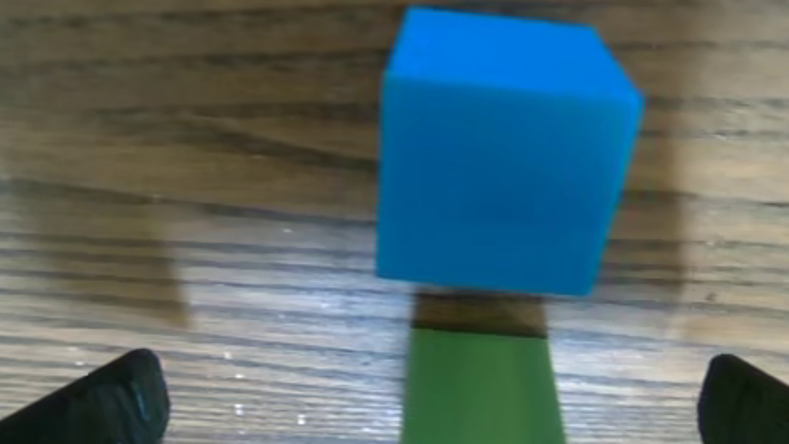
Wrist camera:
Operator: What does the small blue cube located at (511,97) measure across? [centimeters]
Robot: I'd put it at 2.6 centimeters.
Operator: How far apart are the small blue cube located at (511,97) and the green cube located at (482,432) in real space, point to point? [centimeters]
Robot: Just about 5.6 centimeters.
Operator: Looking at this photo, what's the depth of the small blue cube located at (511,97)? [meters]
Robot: 0.060 meters, roughly.
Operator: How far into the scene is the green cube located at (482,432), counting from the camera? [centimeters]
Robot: It's about 9.1 centimeters away.
